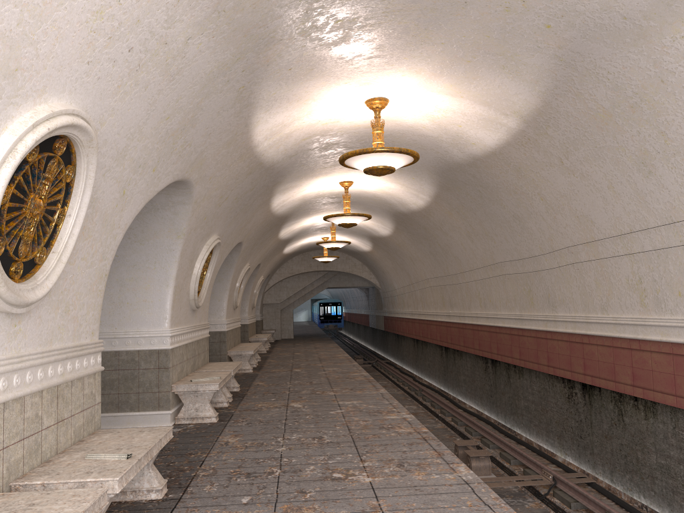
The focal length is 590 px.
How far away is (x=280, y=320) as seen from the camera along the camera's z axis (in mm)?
28018

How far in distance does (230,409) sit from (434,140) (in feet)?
16.3

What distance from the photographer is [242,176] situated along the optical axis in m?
8.29

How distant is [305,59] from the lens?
18.7 ft

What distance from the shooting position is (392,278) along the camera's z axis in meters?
22.7

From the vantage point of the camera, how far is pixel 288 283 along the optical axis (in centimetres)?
2720

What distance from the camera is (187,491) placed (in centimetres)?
479

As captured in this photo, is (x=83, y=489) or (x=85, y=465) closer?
(x=83, y=489)

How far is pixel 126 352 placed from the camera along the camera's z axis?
24.9ft

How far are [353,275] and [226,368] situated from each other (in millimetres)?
17966

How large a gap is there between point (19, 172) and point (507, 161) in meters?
6.44

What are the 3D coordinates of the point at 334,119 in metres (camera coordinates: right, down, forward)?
(-0.10, -1.83, 7.95)

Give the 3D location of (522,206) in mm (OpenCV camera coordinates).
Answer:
(2694, -752, 8834)

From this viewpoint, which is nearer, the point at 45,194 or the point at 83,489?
the point at 83,489

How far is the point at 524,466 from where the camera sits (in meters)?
8.89

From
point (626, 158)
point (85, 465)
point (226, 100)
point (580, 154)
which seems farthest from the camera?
point (580, 154)

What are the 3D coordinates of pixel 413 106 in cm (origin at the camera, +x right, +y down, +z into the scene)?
(91, -192, 760)

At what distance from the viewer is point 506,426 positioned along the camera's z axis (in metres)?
11.4

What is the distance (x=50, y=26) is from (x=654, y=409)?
22.7 feet

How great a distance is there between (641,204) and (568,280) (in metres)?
2.39

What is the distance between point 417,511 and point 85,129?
332cm

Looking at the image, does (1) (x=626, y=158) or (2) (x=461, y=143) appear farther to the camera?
(2) (x=461, y=143)

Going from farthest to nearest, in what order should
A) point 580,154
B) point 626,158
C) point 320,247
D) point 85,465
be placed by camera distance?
point 320,247
point 580,154
point 626,158
point 85,465
